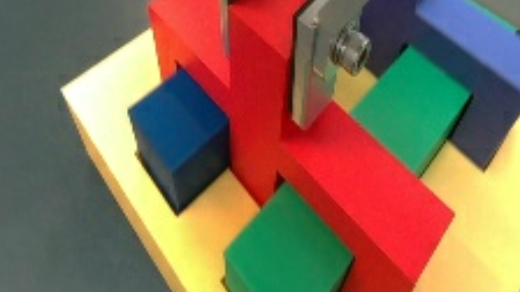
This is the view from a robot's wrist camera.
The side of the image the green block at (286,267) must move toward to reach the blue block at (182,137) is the left.
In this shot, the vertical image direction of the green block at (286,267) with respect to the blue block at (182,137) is down.
